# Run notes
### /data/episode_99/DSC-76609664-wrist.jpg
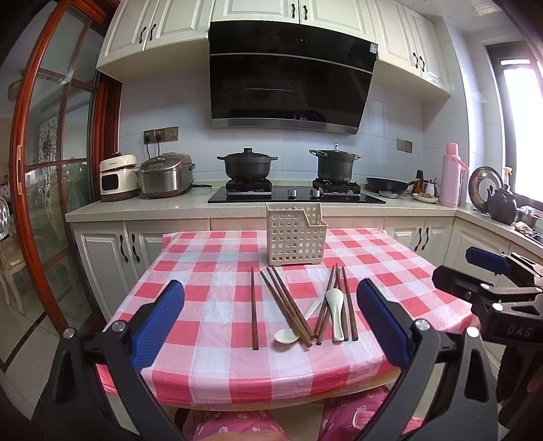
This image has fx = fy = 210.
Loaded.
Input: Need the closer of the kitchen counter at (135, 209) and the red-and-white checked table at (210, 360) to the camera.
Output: The red-and-white checked table.
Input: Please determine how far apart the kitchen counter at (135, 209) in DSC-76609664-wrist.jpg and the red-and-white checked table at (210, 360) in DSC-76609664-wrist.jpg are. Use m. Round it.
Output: 0.70m.
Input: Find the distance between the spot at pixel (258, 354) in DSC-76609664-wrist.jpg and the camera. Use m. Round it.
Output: 0.26m.
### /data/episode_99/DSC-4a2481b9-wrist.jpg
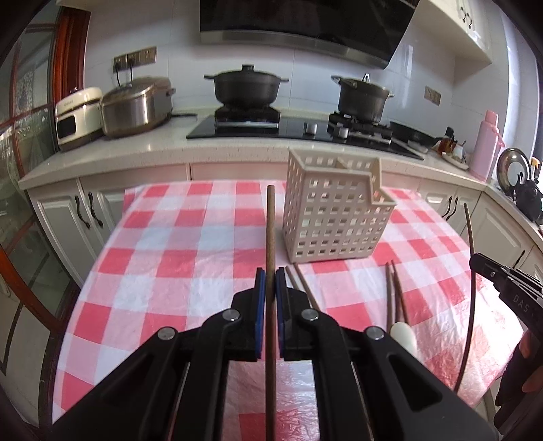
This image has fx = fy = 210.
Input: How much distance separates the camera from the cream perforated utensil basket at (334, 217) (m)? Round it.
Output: 0.25m.
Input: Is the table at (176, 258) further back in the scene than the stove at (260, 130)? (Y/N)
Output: N.
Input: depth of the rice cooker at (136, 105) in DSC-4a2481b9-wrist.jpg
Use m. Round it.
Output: 0.50m.
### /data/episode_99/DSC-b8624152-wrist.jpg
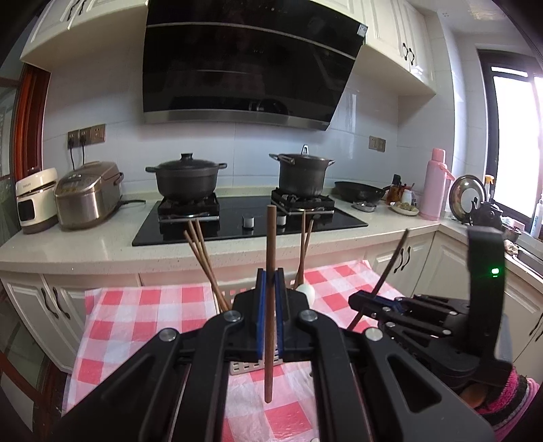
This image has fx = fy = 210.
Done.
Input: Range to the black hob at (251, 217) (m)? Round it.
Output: 0.61m.
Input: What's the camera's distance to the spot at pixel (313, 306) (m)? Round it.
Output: 0.46m.
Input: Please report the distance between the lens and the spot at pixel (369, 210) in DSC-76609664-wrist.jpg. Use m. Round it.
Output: 0.79m.
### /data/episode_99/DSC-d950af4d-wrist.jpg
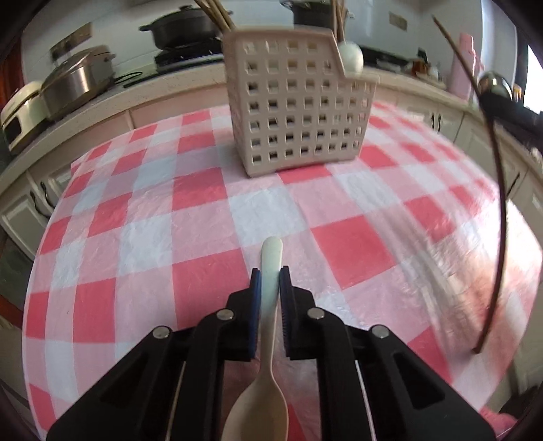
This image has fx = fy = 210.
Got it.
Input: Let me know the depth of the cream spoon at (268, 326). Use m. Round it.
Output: 0.11m.
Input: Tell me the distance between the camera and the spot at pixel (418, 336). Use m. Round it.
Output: 0.10m.
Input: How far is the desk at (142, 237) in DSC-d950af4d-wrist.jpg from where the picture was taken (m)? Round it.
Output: 0.16m.
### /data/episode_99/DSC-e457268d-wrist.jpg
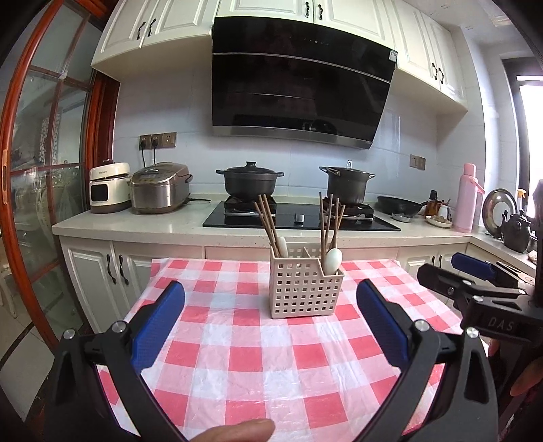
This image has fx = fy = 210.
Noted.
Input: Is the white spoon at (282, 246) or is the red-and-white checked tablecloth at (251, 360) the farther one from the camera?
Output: The white spoon.
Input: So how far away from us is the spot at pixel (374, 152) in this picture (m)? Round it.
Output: 1.19m.
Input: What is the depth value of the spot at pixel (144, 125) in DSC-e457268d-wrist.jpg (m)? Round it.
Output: 1.01m.
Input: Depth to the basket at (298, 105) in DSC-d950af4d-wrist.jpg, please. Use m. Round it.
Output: 0.16m.
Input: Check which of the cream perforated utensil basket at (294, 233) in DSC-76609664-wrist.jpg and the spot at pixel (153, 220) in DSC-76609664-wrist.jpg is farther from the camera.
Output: The spot at pixel (153, 220) in DSC-76609664-wrist.jpg.
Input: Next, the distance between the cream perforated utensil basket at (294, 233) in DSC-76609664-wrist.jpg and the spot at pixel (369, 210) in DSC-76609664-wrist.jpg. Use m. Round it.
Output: 0.46m.
